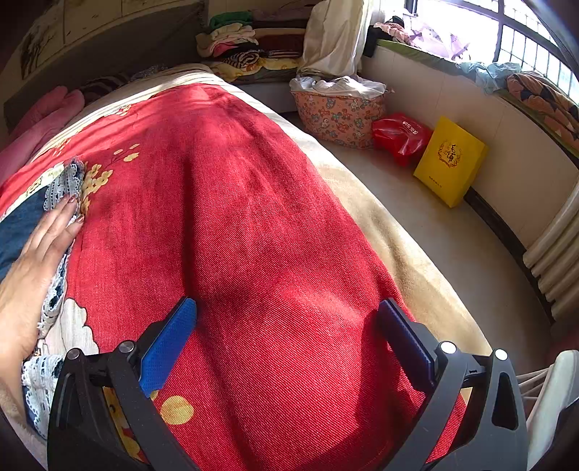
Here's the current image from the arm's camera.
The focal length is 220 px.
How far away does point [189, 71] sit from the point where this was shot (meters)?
Somewhere near 0.731 meters.
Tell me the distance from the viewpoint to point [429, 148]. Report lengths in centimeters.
Close to 86.8 centimeters.
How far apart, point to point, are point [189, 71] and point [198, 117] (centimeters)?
Approximately 89.8 centimeters.
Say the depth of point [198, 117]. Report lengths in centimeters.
It's about 20.5 centimeters away.
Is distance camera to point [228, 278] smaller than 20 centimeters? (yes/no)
Yes.
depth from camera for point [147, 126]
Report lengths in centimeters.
About 21.7 centimeters.
